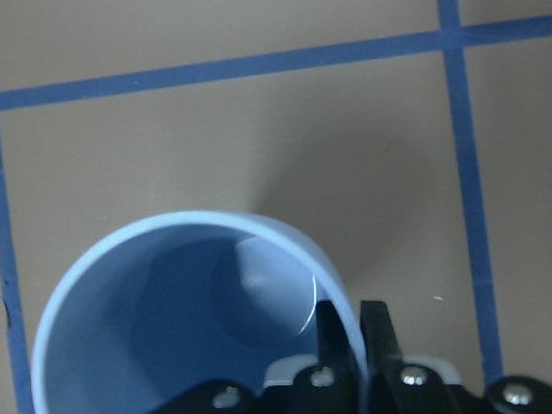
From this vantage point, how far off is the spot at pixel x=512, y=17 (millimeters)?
257 mm or so.

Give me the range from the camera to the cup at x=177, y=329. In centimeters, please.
That's 21.2 cm.

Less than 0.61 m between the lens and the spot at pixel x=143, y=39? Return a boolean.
True

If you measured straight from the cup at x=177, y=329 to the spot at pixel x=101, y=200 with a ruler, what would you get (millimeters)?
They're about 102 mm apart.

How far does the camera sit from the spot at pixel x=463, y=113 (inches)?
Close to 10.2 in.

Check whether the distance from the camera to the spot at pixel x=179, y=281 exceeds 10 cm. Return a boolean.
True

